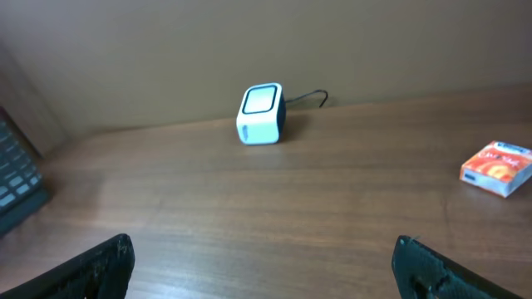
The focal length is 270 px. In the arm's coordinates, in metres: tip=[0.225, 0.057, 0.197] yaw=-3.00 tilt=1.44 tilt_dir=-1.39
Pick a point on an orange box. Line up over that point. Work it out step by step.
Orange box: pixel (497, 169)
Going straight down, the gripper lands: below the picture
Error right in the picture: about 0.242 m
Error up in the picture: about 0.197 m
Picture right, in the arm's axes = (cos(yaw), sin(yaw)) = (cos(-3.00), sin(-3.00)) = (-0.990, -0.141)
Picture up, in the arm's axes = (-sin(yaw), cos(yaw)) = (0.141, -0.990)
Move = error right * picture right + error up * picture up = 0.242 * (-0.990, -0.141) + 0.197 * (0.141, -0.990) = (-0.212, -0.229) m
Goal = tip + move = (0.225, 0.057) + (-0.212, -0.229) = (0.013, -0.172) m
Distance to move = sqrt((-0.212)^2 + (-0.229)^2) = 0.312 m
Lined up to begin with (within 0.02 m)? 0.312 >= 0.02, so no
